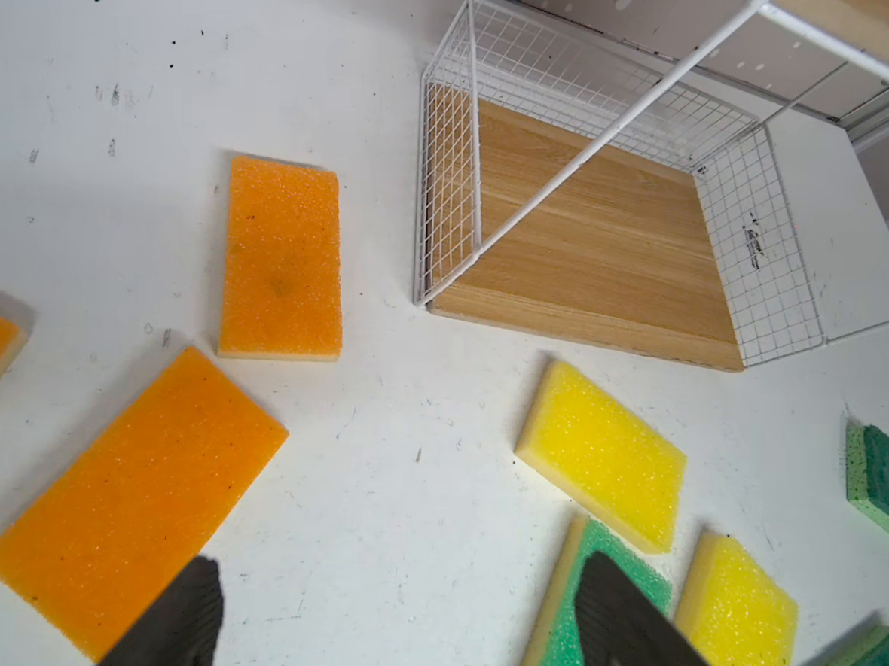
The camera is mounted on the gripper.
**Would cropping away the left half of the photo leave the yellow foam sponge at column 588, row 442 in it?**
Yes

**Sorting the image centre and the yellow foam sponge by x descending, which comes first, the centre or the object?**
The object

